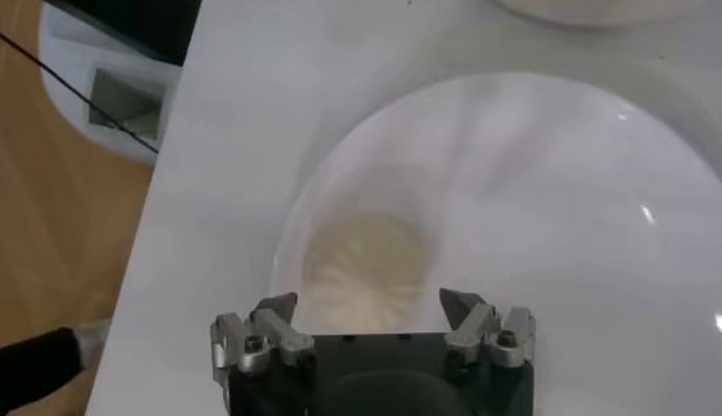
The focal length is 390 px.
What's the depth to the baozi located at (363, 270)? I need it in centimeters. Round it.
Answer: It's 23 centimeters away.
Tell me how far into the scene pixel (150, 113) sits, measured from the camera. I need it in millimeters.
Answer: 946 millimeters.
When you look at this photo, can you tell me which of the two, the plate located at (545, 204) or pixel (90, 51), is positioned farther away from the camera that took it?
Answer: Pixel (90, 51), by depth.
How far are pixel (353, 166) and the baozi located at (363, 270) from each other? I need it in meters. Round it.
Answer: Just about 0.08 meters.
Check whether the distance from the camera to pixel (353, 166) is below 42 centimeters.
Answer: Yes
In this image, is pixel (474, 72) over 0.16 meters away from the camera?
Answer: Yes
